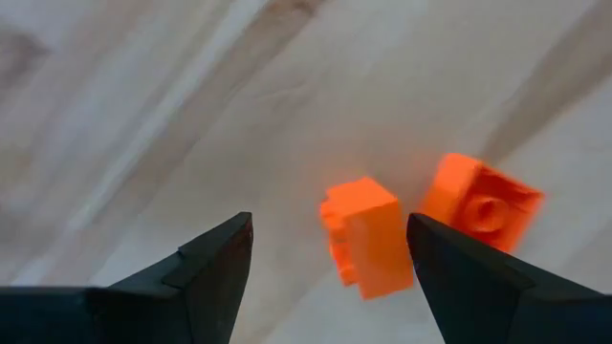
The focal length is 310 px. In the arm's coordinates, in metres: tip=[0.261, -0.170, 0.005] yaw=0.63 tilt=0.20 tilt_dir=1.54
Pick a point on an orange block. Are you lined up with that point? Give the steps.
Orange block: pixel (479, 201)
Going straight down, the gripper lands at: (337, 229)
Error right in the picture ≈ 0.050 m
Error up in the picture ≈ 0.009 m
Picture right, in the arm's axes = (cos(yaw), sin(yaw)) = (cos(0.63), sin(0.63)) = (0.808, 0.589)
Picture up, in the arm's axes = (-sin(yaw), cos(yaw)) = (-0.589, 0.808)
Move = error right × picture right + error up × picture up = 0.050 × (0.808, 0.589) + 0.009 × (-0.589, 0.808) = (0.035, 0.037) m
Target = tip + move = (0.261, -0.170) + (0.035, 0.037) = (0.296, -0.133) m
Length of the move = √(0.035² + 0.037²) = 0.051 m
Lined up (within 0.02 m)? 0.051 ≥ 0.02, so no
